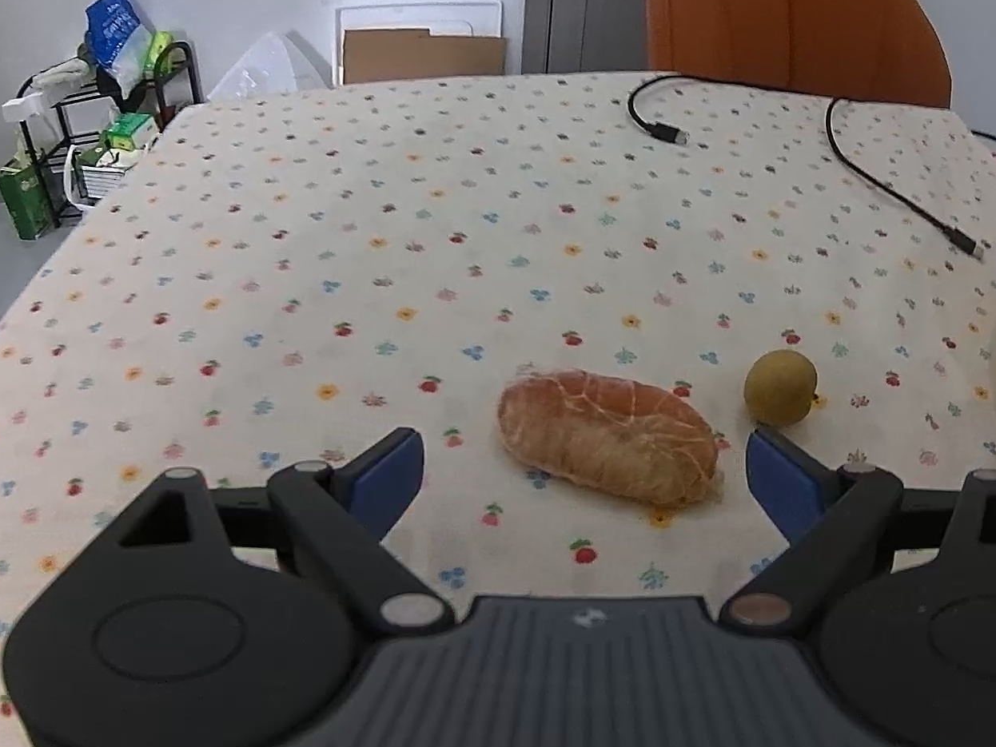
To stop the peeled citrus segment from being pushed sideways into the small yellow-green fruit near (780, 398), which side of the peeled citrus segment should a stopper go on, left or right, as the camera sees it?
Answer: right
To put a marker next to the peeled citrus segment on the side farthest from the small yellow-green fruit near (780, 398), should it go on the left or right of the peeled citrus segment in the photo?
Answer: left
